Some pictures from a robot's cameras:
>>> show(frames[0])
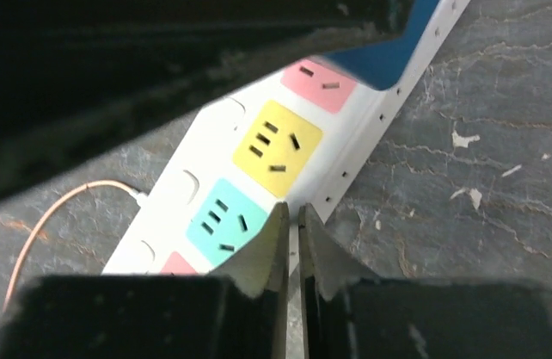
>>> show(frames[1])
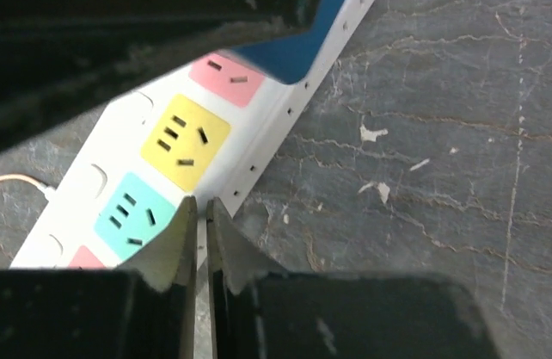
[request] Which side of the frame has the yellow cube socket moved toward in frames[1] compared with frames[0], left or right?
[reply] Left
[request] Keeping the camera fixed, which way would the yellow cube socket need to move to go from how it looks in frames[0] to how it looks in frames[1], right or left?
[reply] Left
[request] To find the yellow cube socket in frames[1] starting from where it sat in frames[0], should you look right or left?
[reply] Left
